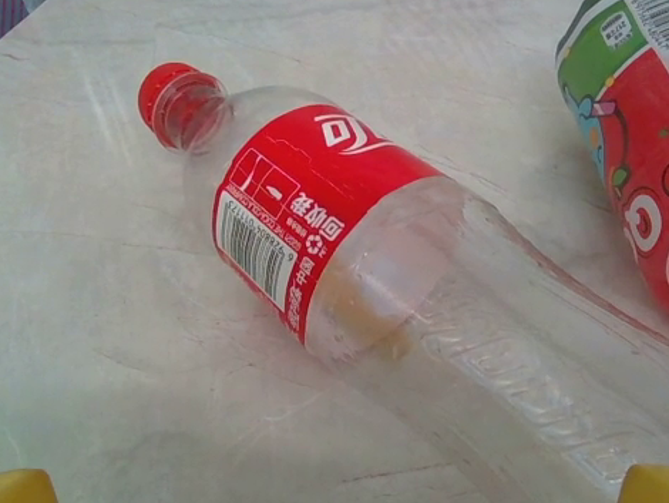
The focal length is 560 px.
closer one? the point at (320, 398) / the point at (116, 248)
The point at (320, 398)
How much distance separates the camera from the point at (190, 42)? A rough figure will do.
33 cm
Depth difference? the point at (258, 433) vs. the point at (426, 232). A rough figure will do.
2 cm
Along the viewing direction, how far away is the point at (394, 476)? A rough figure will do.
15 cm
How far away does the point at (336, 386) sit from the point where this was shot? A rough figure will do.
17 cm
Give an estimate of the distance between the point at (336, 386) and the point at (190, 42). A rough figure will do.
24 cm
